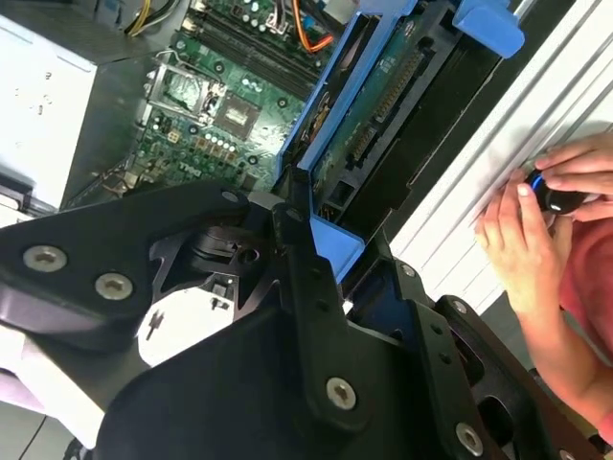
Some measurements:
the disk at (383, 104) depth	11.8 cm
pixel (314, 305) depth	7.9 cm
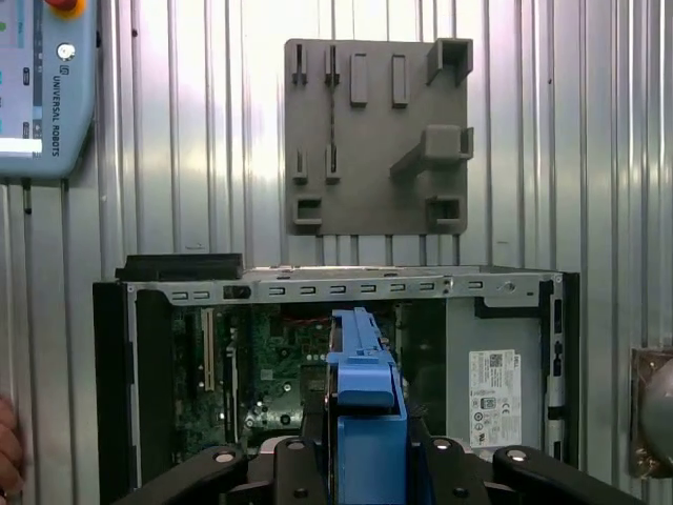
pixel (597, 412) depth	50.7 cm
the disk at (363, 368) depth	13.8 cm
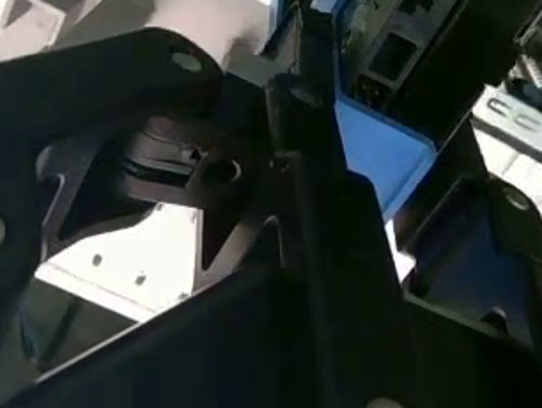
pixel (268, 176) depth	10.4 cm
pixel (452, 290) depth	11.7 cm
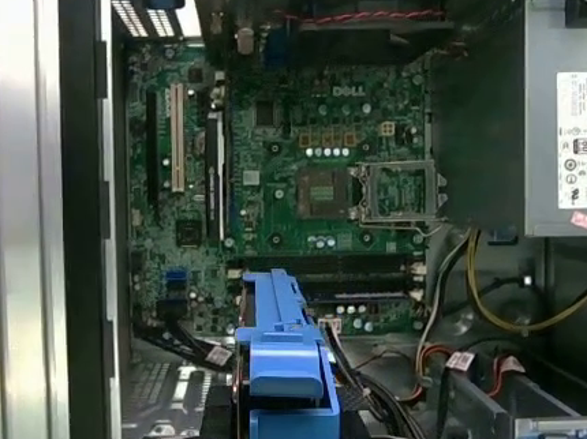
the blue carrier at (283, 348) depth	14.1 cm
the motherboard at (288, 169) depth	44.6 cm
